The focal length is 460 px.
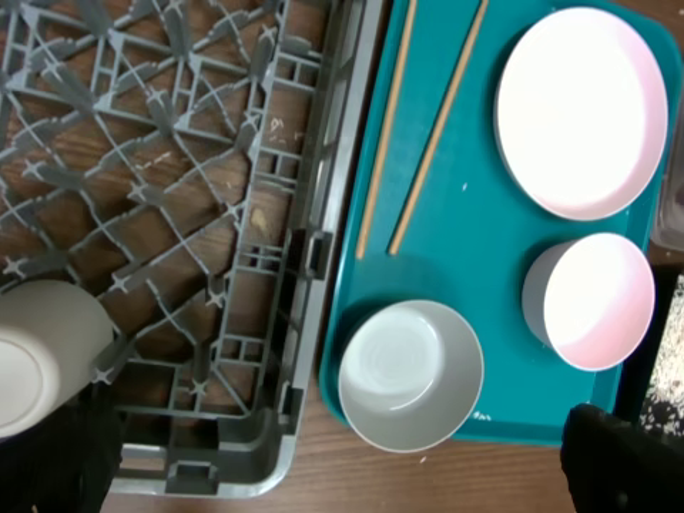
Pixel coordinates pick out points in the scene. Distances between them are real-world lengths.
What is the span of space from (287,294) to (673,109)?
16.26 inches

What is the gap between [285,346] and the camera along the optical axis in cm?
30.4

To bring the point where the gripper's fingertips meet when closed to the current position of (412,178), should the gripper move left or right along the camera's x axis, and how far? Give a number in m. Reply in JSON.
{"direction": "right", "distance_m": 0.060}

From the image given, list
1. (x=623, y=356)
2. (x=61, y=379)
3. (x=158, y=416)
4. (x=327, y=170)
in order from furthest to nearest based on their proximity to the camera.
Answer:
(x=623, y=356) > (x=158, y=416) > (x=327, y=170) > (x=61, y=379)

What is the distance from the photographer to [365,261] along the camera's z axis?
386 mm

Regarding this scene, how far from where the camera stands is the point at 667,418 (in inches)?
19.22

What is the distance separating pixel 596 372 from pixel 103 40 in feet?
1.68

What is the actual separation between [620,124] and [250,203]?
356 mm

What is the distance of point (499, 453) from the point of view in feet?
1.44

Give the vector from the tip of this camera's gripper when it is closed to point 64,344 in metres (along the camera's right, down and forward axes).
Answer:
(-0.145, 0.012, 0.147)

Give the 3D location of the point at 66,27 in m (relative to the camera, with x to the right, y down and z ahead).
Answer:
(-0.184, -0.153, 0.307)

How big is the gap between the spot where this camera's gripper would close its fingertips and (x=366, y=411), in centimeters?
30.5

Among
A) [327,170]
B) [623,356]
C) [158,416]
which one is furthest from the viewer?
[623,356]

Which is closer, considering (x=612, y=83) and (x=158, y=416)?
(x=158, y=416)

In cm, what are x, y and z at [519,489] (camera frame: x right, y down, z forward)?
(17.3, 22.8, 44.8)

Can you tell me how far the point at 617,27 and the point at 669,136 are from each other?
0.12 m

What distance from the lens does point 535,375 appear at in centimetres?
44.0

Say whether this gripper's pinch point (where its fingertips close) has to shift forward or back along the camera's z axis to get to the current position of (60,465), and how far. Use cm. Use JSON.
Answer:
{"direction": "back", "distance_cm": 1.9}

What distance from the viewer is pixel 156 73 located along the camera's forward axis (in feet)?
1.06

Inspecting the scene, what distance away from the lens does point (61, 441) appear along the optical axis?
3.00 inches

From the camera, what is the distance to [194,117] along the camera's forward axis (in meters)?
0.33

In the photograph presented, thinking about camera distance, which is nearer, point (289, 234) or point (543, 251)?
point (289, 234)

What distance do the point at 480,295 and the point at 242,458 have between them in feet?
0.80

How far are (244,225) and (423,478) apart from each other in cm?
27.9

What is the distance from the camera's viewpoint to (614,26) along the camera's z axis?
41.1cm

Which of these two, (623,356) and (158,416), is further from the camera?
(623,356)

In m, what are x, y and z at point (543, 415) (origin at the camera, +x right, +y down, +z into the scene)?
(0.196, 0.154, 0.446)
